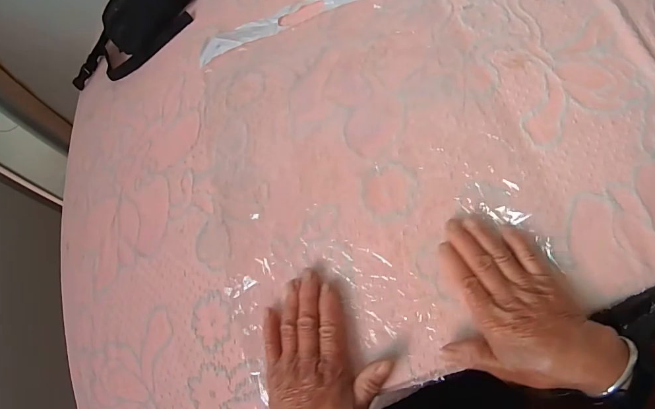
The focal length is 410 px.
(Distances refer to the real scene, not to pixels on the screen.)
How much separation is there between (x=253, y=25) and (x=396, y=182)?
1.020ft

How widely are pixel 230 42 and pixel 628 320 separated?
0.634 meters

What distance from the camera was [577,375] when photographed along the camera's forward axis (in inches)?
9.54

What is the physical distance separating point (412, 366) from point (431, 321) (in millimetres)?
43

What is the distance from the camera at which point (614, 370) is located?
229mm

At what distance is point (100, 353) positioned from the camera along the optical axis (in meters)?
0.417

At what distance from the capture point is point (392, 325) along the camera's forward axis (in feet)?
1.094

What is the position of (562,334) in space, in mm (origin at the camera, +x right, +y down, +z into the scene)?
(173, 101, 257)

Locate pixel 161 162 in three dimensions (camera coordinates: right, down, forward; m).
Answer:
(-0.210, -0.050, 0.472)

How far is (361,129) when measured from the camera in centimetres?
40.6

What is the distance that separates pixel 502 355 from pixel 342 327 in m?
0.136

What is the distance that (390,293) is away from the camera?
343mm

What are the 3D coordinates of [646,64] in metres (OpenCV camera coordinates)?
(0.349, -0.166, 0.332)

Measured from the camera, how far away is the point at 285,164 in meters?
0.414

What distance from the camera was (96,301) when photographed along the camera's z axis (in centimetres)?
44.0

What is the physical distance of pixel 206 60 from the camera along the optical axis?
50.9cm
